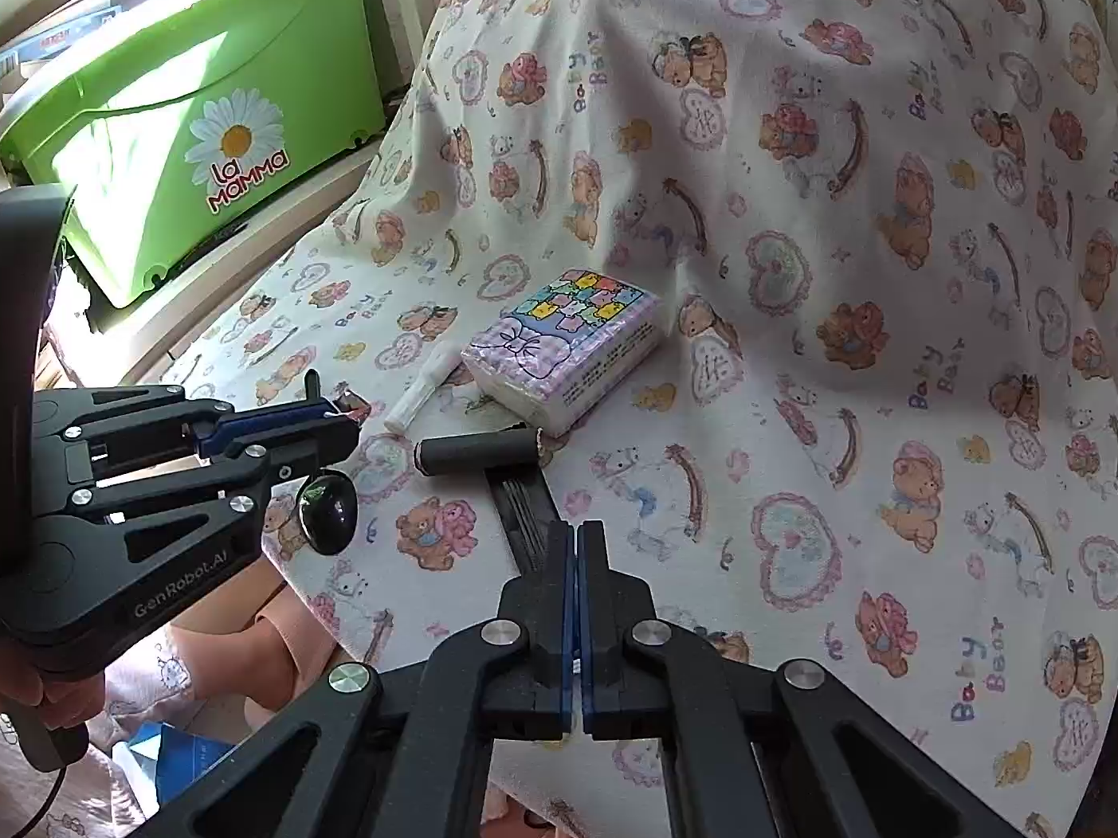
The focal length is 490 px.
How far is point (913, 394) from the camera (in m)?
0.179
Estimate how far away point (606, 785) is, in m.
0.107
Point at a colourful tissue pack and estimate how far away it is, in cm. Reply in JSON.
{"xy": [555, 351], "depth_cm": 18.3}
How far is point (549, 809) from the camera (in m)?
0.106
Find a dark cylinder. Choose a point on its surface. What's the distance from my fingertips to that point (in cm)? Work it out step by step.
Where the fingertips would meet: at (579, 543), depth: about 12.9 cm
Dark cylinder: at (476, 452), depth: about 17.8 cm
Ahead = object depth - fingertip depth = 17.8 - 12.9 = 4.9 cm
Right of the fingertips: about -3.8 cm
Down from the fingertips: about -2.0 cm
Total distance = sqrt(ahead^2 + right^2 + down^2) = sqrt(4.9^2 + (-3.8)^2 + (-2.0)^2) = 6.5 cm
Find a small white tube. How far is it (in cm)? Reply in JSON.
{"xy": [445, 358], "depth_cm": 22.1}
